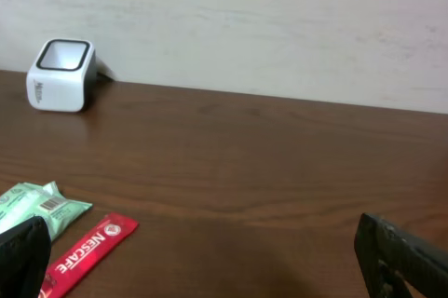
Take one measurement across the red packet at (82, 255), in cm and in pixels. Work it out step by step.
Actual span ≈ 2.4 cm
Edges: (74, 246), (92, 266)
Span in pixels = sqrt((92 - 74)^2 + (266 - 246)^2) = 27 px
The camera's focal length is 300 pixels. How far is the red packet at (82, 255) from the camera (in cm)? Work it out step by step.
Depth = focal length * actual span / span in pixels = 300 * 2.4 / 27 = 26.7 cm
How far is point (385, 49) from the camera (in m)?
0.54
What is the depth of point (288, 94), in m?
0.59
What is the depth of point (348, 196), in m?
0.37
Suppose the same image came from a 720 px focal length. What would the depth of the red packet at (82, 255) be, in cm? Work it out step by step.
Depth = focal length * actual span / span in pixels = 720 * 2.4 / 27 = 64.0 cm
